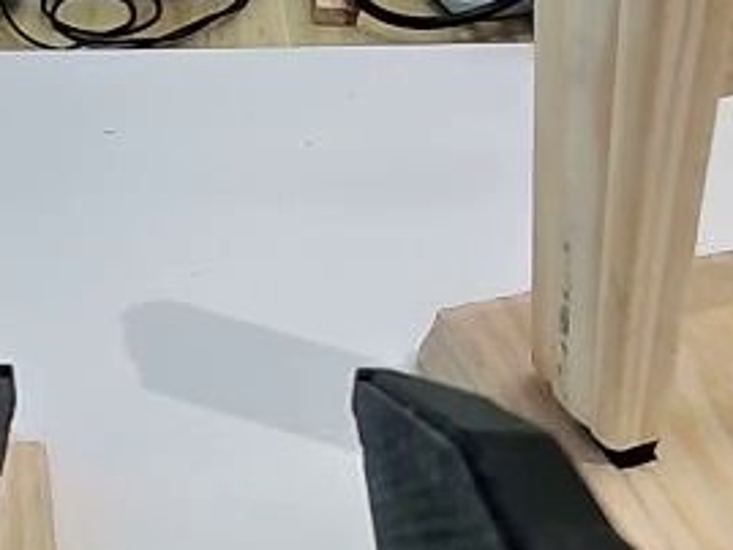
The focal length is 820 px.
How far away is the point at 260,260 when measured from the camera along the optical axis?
0.316 m

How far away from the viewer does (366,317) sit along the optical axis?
0.302 m

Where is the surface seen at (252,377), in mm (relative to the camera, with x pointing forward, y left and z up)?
(274, 38, -34)

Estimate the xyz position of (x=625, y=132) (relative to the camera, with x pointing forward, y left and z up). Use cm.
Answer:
(18.0, -4.8, 2.7)

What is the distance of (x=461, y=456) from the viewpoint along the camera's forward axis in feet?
0.241

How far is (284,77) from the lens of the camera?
0.414m

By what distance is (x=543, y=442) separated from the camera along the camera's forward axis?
0.077m

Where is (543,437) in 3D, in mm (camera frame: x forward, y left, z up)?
(78, -15, -15)

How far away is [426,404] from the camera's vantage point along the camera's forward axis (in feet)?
0.284

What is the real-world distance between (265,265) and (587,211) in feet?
0.472

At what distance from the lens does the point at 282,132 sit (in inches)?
14.95

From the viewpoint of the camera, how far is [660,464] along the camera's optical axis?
0.796ft

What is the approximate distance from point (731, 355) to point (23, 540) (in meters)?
0.216

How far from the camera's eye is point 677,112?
0.583ft

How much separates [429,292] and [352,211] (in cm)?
5.2

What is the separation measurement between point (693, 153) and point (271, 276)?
16.0cm
